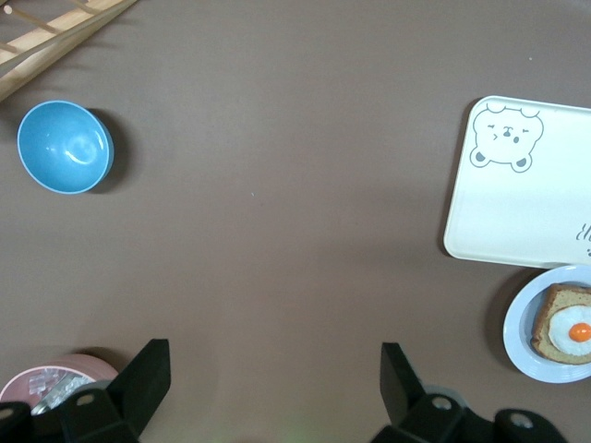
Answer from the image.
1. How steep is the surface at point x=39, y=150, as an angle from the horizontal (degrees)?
around 45 degrees
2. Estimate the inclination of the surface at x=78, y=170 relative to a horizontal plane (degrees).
around 20 degrees
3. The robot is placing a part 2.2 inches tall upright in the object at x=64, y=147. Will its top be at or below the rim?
no
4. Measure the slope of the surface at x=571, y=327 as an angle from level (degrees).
around 11 degrees
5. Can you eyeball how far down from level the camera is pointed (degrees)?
around 79 degrees
